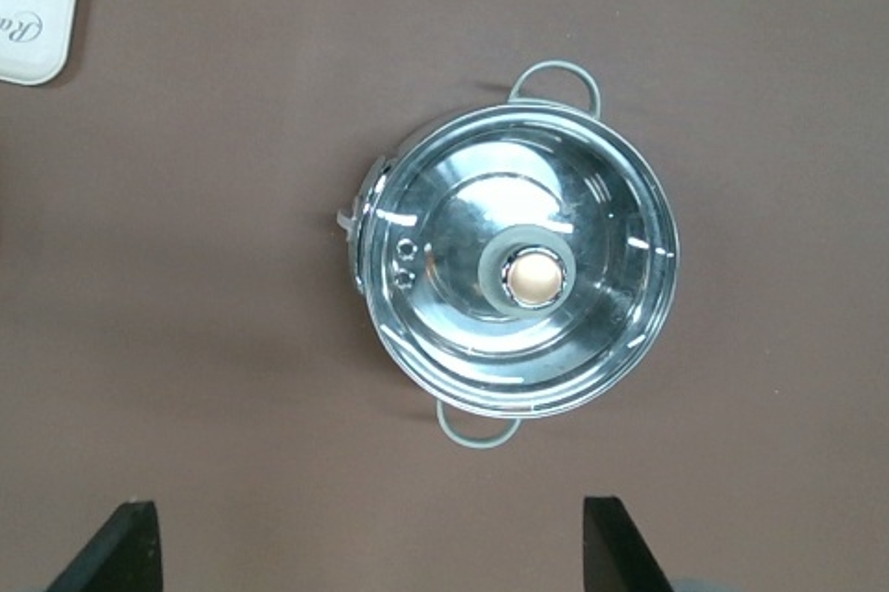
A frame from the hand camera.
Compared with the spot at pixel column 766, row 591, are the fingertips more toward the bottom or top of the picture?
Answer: The fingertips are closer to the top edge than the spot at pixel column 766, row 591.
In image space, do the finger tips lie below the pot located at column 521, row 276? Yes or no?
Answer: Yes.
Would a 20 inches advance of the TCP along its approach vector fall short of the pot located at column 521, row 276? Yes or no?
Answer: no
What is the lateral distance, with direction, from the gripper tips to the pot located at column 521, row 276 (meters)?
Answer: 0.084 meters right to line up with the pot located at column 521, row 276.
